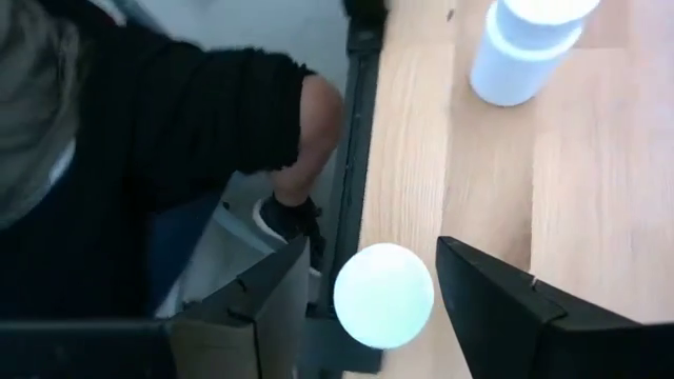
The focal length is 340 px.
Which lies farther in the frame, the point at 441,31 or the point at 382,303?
the point at 441,31

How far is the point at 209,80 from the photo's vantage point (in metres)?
0.462

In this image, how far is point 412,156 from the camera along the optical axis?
0.653 ft

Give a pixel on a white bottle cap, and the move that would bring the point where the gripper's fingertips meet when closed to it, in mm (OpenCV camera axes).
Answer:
(383, 295), offset (5, 17, 7)

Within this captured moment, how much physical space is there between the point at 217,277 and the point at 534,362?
987 mm

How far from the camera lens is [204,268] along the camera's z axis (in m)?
0.963

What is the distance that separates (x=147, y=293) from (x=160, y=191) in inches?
5.94

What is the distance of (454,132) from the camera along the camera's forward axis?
0.647 ft

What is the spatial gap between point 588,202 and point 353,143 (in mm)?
130

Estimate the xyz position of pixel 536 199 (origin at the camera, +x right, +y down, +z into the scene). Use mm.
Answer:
(107, 5, 182)

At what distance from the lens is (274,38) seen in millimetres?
1119

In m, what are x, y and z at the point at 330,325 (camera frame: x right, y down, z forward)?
(-0.004, 0.072, 0.183)

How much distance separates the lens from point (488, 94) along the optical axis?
0.189m

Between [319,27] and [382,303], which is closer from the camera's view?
[382,303]

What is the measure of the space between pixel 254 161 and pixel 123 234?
0.655 ft

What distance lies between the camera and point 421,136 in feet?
0.657

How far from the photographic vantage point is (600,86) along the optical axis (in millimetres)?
186

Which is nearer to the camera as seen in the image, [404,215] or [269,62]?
[404,215]
